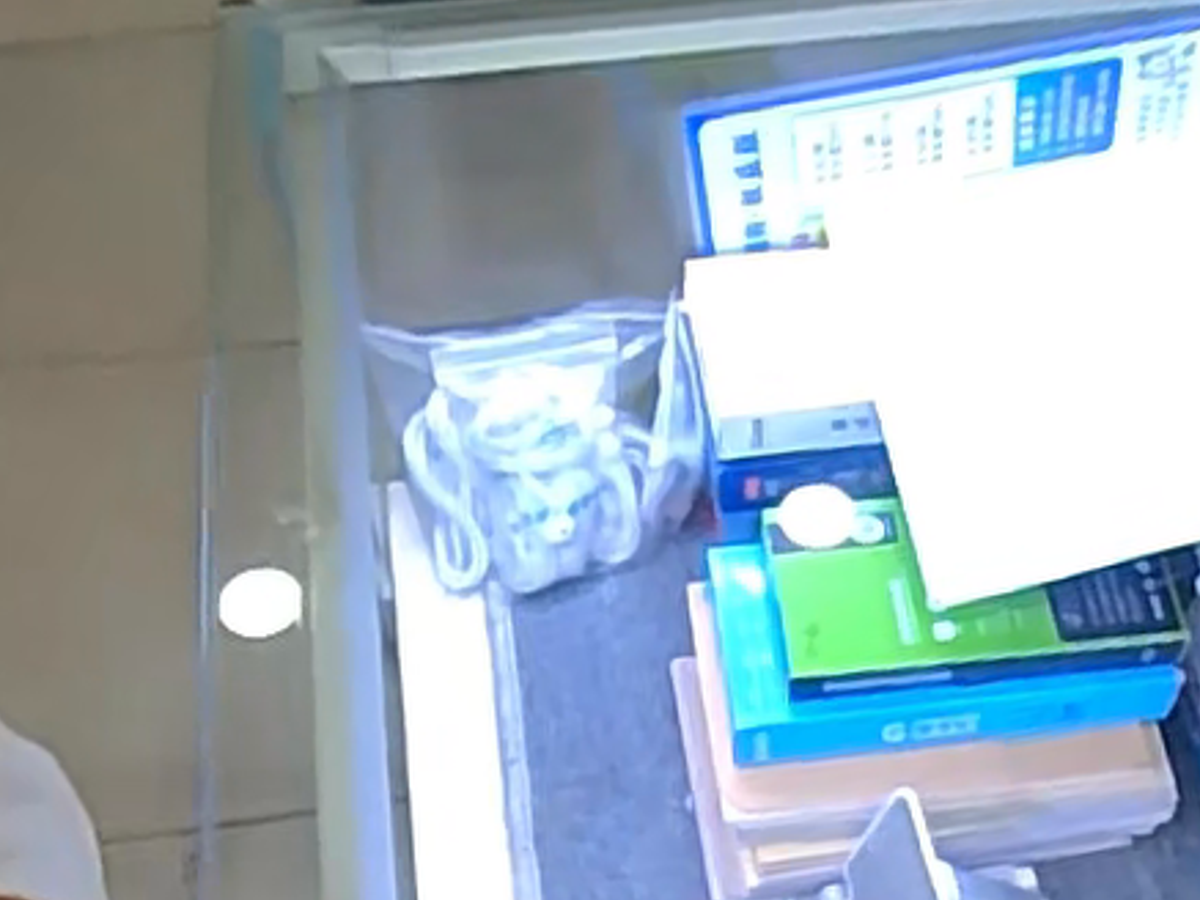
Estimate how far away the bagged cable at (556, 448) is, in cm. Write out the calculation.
Endpoints: (400, 448), (705, 448)
Physical size ≈ 14.9 cm
Apparent size = 705 - 400 = 305 px
Focal length ≈ 1660 px
Depth = focal length * physical size / apparent size = 1660 * 14.9 / 305 = 81.1 cm
